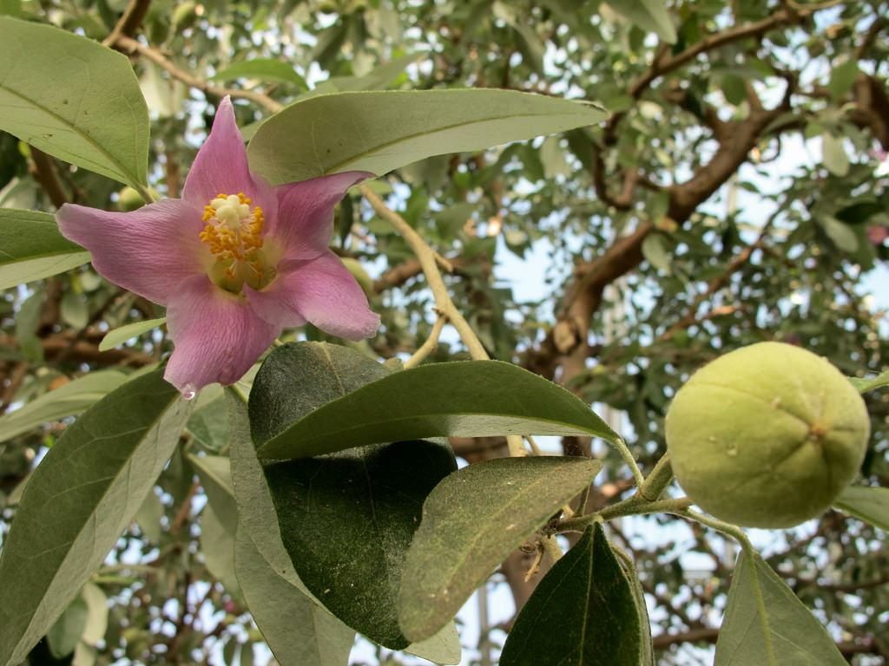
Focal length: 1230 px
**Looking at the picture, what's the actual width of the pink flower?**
Roughly 0.053 metres

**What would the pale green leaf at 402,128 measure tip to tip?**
Roughly 0.060 metres

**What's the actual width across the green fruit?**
Roughly 0.028 metres

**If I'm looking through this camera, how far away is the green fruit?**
Roughly 0.166 metres

